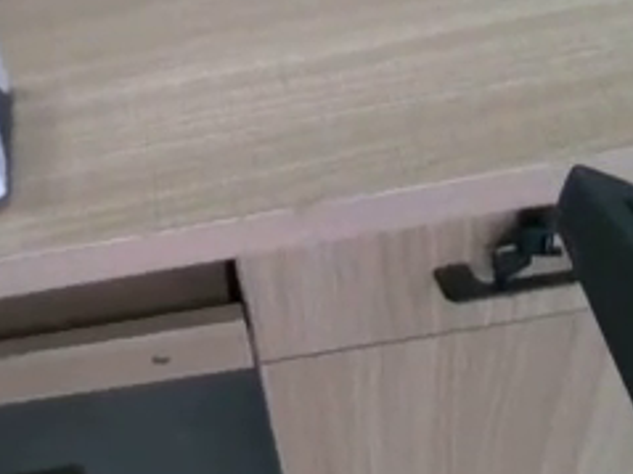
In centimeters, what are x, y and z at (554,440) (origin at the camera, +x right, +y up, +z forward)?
(18.8, -16.7, 74.7)

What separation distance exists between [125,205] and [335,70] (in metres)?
0.15

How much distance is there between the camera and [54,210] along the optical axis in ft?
1.49

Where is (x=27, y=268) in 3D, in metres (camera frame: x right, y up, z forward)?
(-0.153, -0.017, 0.437)

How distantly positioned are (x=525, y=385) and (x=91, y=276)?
35.9 cm

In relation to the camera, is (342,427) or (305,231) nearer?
(305,231)

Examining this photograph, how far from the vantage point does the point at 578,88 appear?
0.49m

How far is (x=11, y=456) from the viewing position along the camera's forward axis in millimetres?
1100

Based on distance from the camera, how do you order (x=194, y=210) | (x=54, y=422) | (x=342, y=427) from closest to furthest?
(x=194, y=210)
(x=342, y=427)
(x=54, y=422)

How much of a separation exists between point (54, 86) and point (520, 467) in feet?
1.67

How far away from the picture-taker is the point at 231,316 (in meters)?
0.54

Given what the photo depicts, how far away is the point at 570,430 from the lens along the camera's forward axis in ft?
2.41

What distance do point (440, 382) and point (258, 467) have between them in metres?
0.52

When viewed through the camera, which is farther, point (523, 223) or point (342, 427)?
point (342, 427)

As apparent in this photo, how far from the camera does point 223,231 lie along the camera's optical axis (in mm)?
445

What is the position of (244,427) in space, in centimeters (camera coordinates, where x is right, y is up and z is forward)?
(-9.7, -25.1, 113.3)

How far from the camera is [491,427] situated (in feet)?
2.33

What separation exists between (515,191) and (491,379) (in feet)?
0.76

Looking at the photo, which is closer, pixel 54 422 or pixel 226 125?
pixel 226 125

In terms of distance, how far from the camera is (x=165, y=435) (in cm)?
112.3

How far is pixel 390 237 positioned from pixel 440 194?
0.06 metres

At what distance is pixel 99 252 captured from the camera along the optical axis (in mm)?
439

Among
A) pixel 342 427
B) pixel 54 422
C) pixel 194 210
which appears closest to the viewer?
pixel 194 210
